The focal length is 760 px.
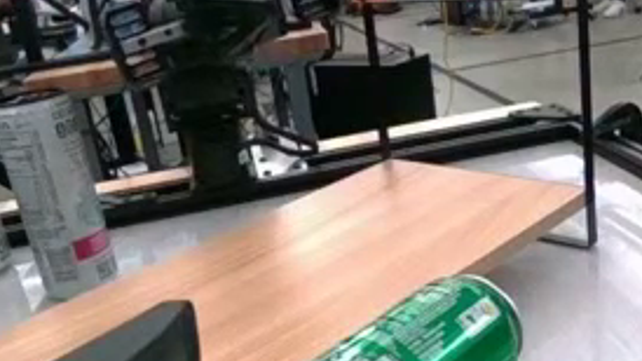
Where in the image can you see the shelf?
[270, 277]

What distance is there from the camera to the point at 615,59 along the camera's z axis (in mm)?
4395

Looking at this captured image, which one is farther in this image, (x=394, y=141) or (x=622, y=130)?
(x=394, y=141)

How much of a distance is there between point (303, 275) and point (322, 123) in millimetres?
2138

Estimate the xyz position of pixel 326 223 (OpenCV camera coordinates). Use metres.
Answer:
(0.006, 0.032, 0.549)

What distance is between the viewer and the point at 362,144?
87.4 centimetres

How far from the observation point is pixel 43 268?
1.951ft

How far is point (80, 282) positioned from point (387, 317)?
31.0cm

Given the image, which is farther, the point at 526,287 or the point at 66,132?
the point at 66,132

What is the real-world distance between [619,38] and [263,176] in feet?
14.994

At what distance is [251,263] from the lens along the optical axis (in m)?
0.503

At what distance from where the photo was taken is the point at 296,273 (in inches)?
18.90

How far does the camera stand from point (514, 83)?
3.306 meters

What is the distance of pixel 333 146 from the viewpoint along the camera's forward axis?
2.960 ft

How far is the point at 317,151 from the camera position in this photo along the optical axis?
866 millimetres

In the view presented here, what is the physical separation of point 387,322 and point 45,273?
0.332 metres

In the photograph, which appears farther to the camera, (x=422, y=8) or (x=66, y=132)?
(x=422, y=8)

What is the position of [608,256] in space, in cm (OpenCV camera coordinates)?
(20.5, 5.4, 52.1)
